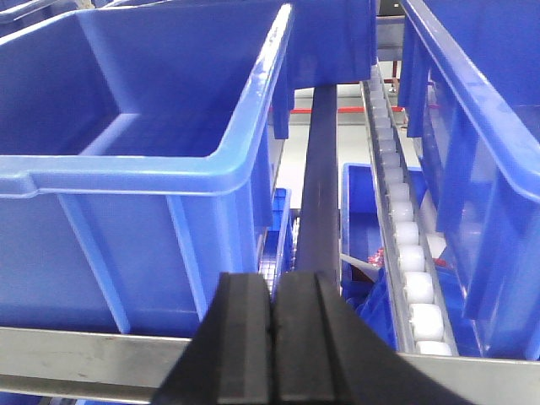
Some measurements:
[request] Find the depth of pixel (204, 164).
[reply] 231mm
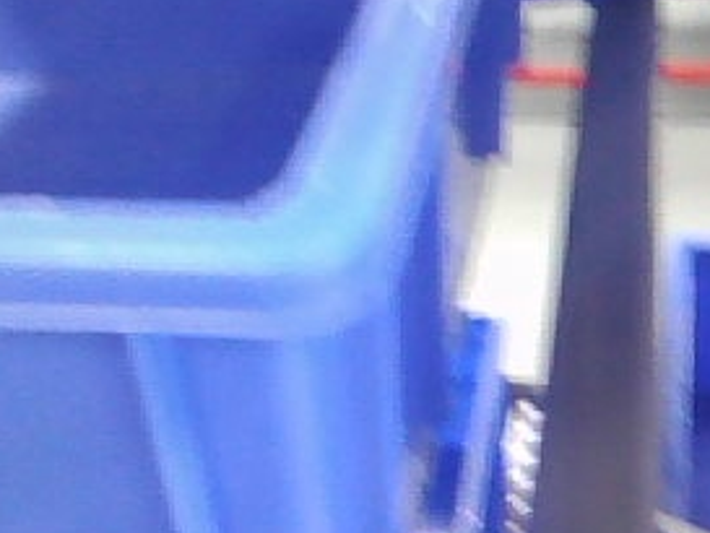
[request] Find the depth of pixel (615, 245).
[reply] 492mm
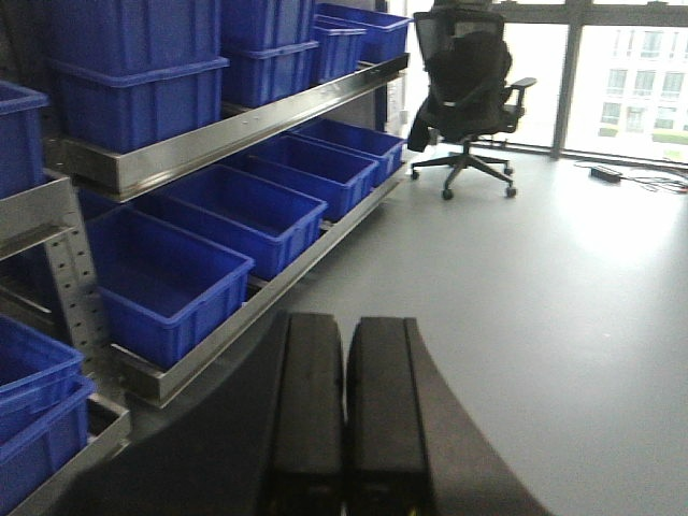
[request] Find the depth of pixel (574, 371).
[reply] 1597mm
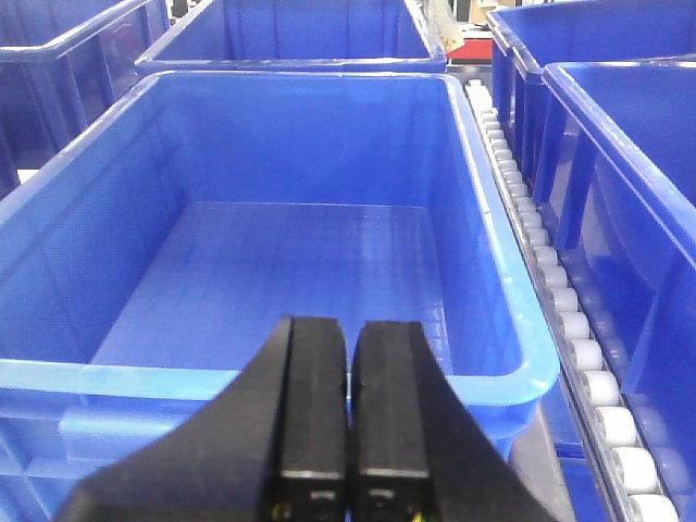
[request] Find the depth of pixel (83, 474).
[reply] 268mm
